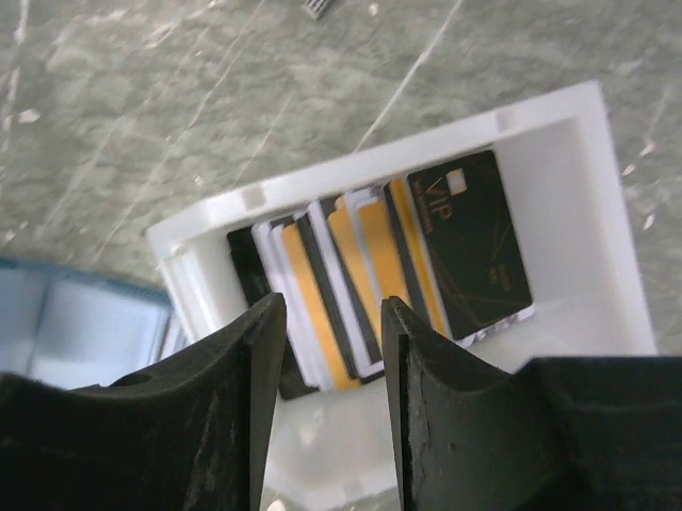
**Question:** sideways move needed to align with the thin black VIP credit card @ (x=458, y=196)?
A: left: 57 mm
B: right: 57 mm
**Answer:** B

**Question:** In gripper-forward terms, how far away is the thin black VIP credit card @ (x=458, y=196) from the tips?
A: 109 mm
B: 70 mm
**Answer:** B

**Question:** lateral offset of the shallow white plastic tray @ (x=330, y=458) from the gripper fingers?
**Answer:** Left: 4 mm.

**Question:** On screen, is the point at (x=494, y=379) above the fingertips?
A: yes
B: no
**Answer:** B

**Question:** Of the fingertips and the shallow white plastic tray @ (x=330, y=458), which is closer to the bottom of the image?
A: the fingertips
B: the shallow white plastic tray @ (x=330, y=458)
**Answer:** B

